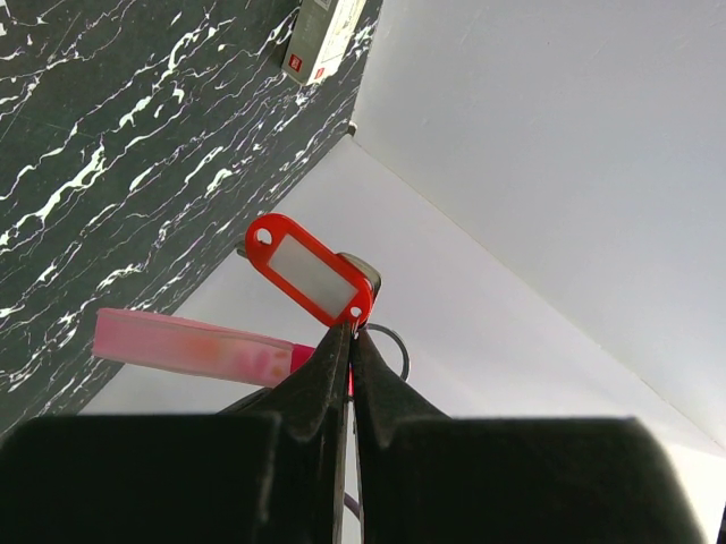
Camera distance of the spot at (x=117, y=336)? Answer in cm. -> 16.6
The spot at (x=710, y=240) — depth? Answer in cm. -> 55.2
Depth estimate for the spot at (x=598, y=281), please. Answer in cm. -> 73.5
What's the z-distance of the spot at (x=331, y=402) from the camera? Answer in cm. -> 8.1
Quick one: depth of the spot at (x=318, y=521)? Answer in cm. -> 6.5
